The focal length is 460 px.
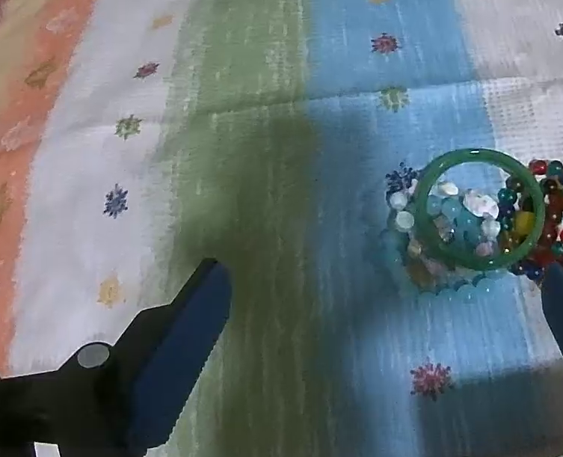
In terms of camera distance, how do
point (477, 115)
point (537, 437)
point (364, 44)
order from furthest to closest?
point (364, 44) → point (477, 115) → point (537, 437)

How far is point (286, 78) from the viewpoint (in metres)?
0.310

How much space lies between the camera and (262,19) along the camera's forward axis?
340 millimetres

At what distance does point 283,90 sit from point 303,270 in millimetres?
129

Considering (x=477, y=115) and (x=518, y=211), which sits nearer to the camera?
(x=518, y=211)

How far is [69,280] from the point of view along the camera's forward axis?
283 mm

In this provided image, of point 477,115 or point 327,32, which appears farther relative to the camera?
point 327,32

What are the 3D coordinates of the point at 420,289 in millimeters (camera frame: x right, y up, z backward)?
(73, -34, -238)

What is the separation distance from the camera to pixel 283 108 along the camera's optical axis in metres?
0.300

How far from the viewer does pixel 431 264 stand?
0.792ft

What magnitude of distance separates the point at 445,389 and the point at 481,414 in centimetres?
2.4

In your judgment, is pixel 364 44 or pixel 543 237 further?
pixel 364 44

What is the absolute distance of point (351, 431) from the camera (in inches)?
8.50

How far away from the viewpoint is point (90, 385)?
0.078 meters

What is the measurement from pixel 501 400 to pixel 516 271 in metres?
0.072

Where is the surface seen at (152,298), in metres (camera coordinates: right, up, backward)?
(-0.077, -0.043, -0.266)

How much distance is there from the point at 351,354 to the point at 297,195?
3.87 inches

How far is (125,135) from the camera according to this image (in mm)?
317

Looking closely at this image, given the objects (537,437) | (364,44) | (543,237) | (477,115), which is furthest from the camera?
(364,44)

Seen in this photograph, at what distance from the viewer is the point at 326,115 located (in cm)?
29.2

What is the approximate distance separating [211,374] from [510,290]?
0.167 metres

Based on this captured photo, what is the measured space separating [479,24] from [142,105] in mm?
261

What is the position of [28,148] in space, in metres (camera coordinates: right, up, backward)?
(-0.214, 0.054, -0.338)
